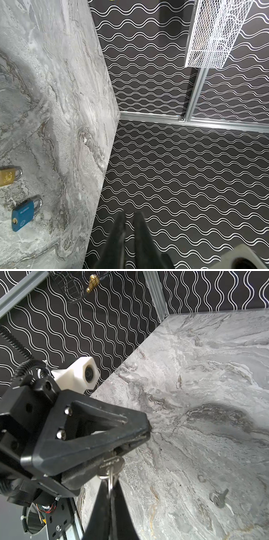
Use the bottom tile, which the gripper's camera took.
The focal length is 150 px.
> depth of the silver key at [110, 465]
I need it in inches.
4.7 inches from the camera.
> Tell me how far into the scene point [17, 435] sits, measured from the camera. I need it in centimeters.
The camera is 9.2 centimeters from point [17, 435].
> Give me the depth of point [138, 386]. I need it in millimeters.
It's about 517 millimeters away.
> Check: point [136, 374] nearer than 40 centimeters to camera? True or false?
false
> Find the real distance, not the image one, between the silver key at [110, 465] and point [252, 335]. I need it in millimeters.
About 502 millimeters, straight-line.
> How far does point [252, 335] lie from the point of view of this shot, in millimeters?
It's about 442 millimeters away.
